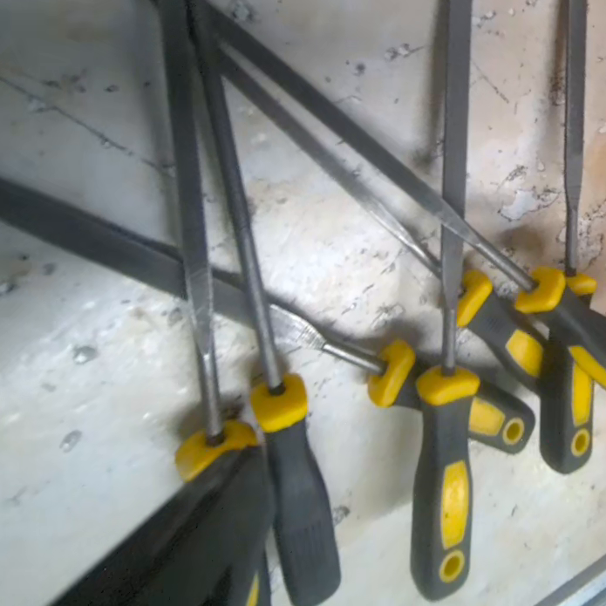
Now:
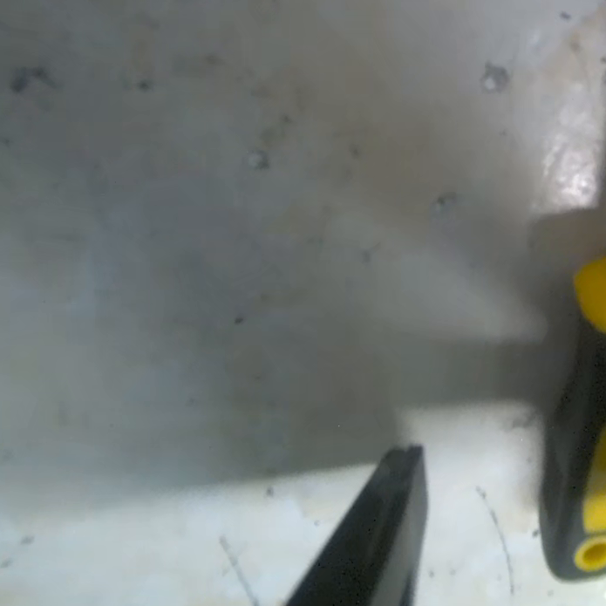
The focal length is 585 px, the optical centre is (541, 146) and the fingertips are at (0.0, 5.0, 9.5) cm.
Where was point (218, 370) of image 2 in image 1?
out of view
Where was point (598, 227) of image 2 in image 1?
[196, 412]
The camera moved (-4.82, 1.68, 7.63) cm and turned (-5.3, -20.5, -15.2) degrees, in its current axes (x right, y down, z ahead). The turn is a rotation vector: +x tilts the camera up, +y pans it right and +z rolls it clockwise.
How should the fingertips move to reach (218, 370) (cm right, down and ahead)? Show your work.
Match in image 1: out of view, so can't triangulate
Depth ≈ 8.7 cm
Right of the camera ≈ -4.8 cm
Down from the camera ≈ 3.1 cm
From the fingertips = (right, down, depth) - fingertips = (-4.8, 3.1, 8.7) - (0.0, 5.0, 9.5) = (-4.8, -1.9, -0.8) cm
Would the fingertips close on that exact spot? no
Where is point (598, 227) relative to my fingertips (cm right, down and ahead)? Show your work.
Match in image 1: (196, 412)
Lens distortion: small
Corrected for the turn = (196, 412) rotated by (5.3, 20.5, 15.2) degrees = (402, 261)
Shift in x = 402 - 598 = -196 px
Pixels from centre = 402 - 541 = -139 px
Depth = (focal length × move right - pixels from centre × move ahead) / shift = (585 × (-4.82) - (-139) × 7.63) / (-196) = (-2819.7 - (-1060.57)) / (-196) = -1759.13 / (-196) = 9.0 cm
Right of the camera = (x - centre x) × depth / focal length = (598 - 541) × 9.0 / 585 = 0.9 cm
Down from the camera = (y - centre y) × depth / focal length = (227 - 146) × 9.0 / 585 = 1.2 cm
From the fingertips = (right, down, depth) - fingertips = (0.9, 1.2, 9.0) - (0.0, 5.0, 9.5) = (0.9, -3.8, -0.5) cm
Would the fingertips close on that exact spot? no
